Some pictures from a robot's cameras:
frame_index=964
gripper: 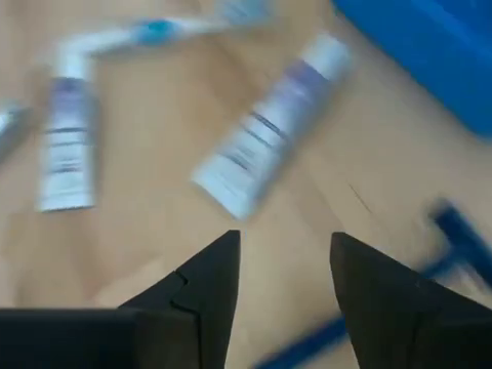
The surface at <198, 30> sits 22 centimeters from the camera.
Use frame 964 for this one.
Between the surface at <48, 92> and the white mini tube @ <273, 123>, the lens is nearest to the white mini tube @ <273, 123>.
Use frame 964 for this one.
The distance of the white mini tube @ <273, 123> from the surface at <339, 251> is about 9 centimeters.
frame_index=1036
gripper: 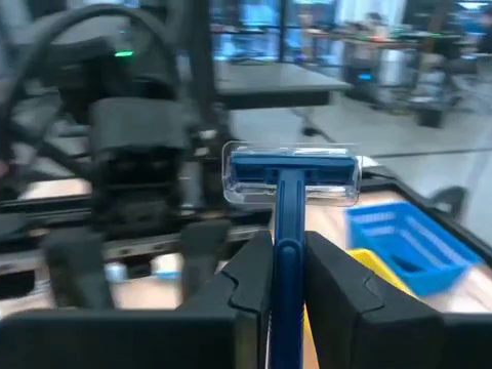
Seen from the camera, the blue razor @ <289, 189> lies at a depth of 11 centimeters.
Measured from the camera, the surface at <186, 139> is 19 centimeters away.
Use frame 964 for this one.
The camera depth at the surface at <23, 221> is 22 centimeters.
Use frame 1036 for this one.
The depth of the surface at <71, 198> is 60 centimeters.
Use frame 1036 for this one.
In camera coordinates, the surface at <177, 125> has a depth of 19 centimeters.
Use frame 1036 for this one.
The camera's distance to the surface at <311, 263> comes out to 9 centimeters.
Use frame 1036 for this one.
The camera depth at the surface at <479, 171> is 276 centimeters.
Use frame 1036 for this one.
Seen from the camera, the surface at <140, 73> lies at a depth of 22 centimeters.
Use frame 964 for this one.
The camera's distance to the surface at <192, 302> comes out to 6 centimeters.
